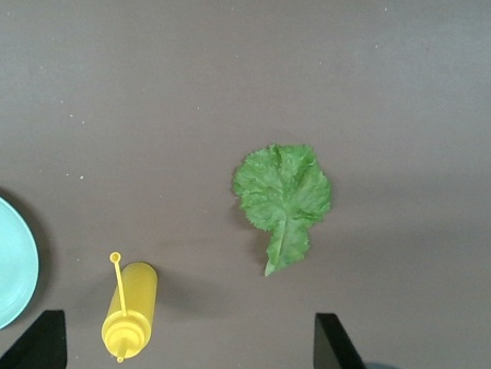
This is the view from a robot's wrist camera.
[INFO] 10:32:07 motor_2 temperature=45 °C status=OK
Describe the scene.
A green leaf and a yellow squeeze bottle lie on a plain grey-brown surface. Part of a light turquoise round object shows at the left edge. Two dark gripper fingers are visible at the bottom.

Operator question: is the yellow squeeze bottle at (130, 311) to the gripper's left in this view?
Yes

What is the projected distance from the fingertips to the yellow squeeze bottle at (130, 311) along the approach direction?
23.4 cm

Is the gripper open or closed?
The gripper is open.

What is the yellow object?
It is a squeeze bottle with a nozzle and an attached cap.

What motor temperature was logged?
The logged motor temperature was 45 °C.

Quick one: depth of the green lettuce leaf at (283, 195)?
53.2 cm

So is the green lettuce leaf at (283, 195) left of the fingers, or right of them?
Right

